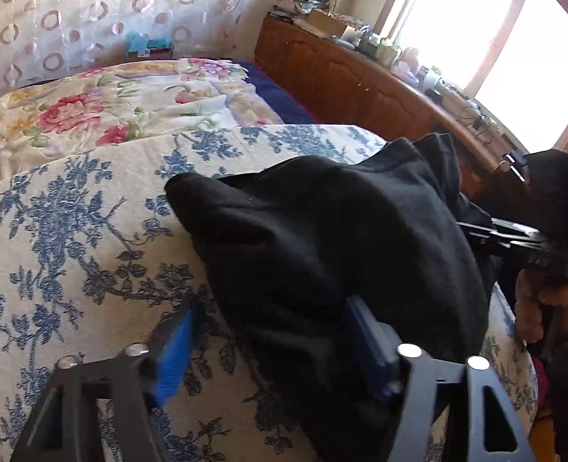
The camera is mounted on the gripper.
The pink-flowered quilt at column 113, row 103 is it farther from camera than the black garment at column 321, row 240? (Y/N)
Y
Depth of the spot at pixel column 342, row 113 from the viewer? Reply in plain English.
The spot at pixel column 342, row 113 sits about 1.26m away.
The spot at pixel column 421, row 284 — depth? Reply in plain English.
Somewhere near 0.11m.
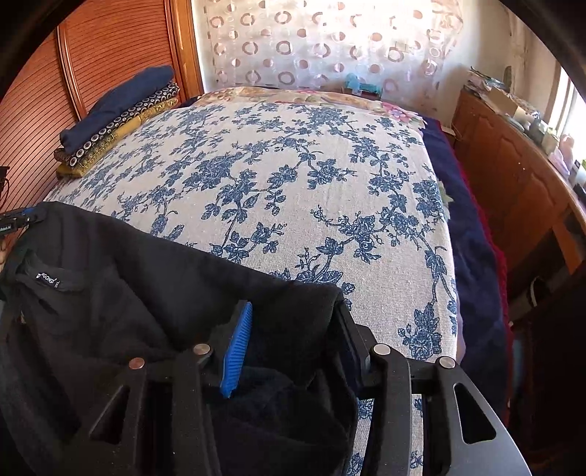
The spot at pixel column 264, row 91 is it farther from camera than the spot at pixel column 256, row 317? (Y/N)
Y
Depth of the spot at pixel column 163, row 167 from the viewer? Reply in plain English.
The spot at pixel column 163, row 167 sits about 0.23m away.
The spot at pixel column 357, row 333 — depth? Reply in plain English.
Somewhere near 0.08m.
